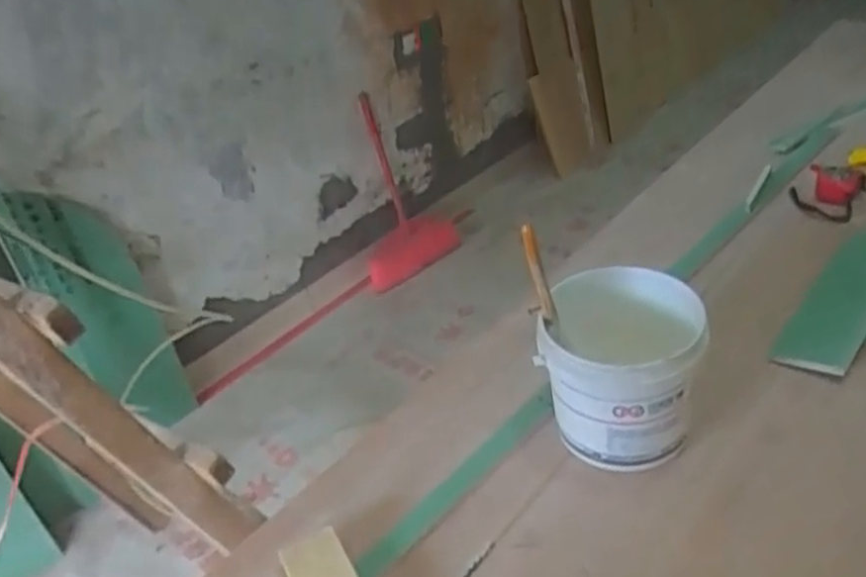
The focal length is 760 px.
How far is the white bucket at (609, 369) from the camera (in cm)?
76.7
